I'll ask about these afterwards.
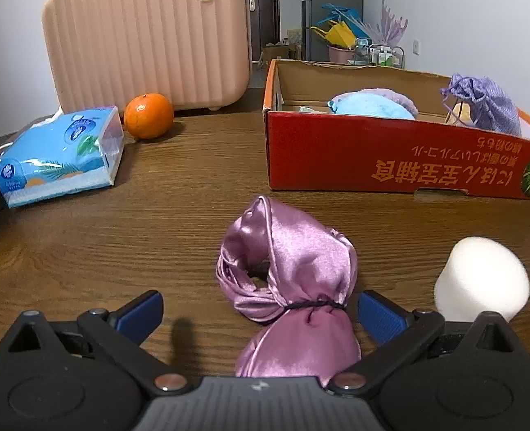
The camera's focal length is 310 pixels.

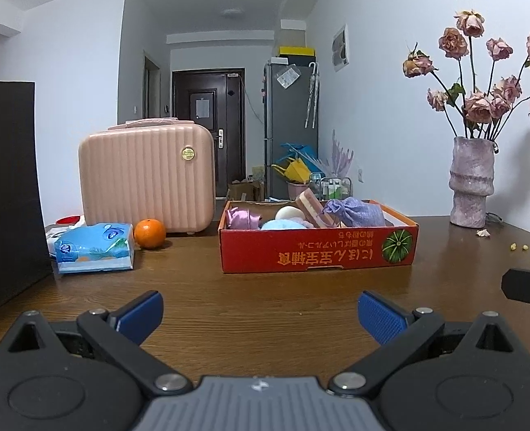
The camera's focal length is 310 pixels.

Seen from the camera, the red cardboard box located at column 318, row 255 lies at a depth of 46.5 centimeters.
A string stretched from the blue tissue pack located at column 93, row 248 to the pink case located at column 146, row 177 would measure 21.4 centimeters.
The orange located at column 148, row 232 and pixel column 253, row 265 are 22.7 centimeters apart.
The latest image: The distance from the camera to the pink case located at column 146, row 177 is 60.2 centimeters.
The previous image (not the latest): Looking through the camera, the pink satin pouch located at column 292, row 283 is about 13.1 centimeters away.
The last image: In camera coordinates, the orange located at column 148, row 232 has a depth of 55.4 centimeters.
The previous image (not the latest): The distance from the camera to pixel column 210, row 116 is 40.4 centimeters.
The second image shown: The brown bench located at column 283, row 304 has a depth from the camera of 37.9 centimeters.
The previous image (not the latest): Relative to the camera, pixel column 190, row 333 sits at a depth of 15.7 centimeters.
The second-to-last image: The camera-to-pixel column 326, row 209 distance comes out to 23.7 centimeters.
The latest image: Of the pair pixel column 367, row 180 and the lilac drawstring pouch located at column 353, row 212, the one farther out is pixel column 367, row 180.
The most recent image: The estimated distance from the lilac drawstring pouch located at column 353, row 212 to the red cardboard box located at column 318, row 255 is 9.3 centimeters.
